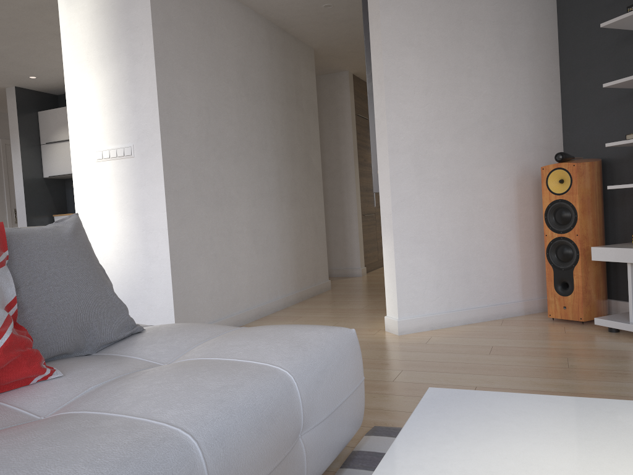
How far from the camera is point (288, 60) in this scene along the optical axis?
200 inches

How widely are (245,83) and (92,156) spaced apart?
4.45ft

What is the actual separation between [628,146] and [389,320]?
70.8 inches

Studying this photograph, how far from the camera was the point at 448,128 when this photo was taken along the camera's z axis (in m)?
3.59

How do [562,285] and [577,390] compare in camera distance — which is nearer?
[577,390]

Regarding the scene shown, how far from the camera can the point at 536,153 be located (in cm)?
386

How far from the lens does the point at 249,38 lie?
14.5 ft

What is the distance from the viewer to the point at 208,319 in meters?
3.73

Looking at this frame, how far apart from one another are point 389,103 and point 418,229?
0.81 meters

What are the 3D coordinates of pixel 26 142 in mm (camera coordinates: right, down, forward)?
(-3407, -1116, 6449)

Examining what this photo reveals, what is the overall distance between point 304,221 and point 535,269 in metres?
2.19

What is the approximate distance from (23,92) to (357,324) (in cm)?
508

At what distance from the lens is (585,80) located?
372 cm

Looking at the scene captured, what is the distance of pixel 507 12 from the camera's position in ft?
12.3

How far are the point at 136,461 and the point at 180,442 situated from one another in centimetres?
10

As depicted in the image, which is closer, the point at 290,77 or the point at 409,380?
the point at 409,380

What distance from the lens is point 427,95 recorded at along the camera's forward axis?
3524mm

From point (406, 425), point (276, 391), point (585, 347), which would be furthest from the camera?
point (585, 347)

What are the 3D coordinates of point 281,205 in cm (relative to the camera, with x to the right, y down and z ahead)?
(-31, -29, 482)

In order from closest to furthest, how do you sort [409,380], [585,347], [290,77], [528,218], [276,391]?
[276,391] < [409,380] < [585,347] < [528,218] < [290,77]

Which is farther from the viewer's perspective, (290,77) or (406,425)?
(290,77)

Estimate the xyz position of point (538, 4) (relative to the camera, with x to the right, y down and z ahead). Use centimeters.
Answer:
(155, -164, 384)

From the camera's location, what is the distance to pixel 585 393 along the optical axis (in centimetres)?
223
